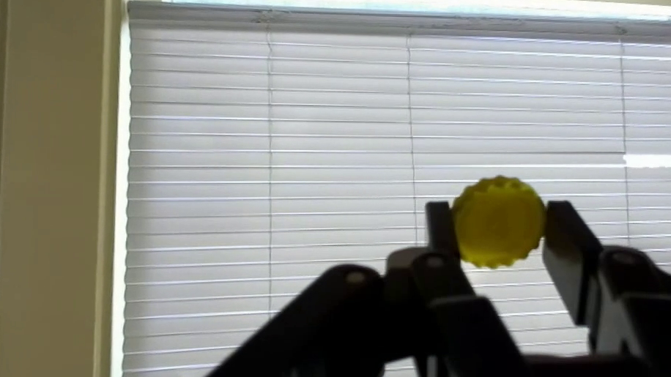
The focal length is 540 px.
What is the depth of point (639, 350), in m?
0.090
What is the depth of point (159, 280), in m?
0.674
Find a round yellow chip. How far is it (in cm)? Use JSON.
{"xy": [497, 209], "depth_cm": 15.9}
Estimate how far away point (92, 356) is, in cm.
64.0
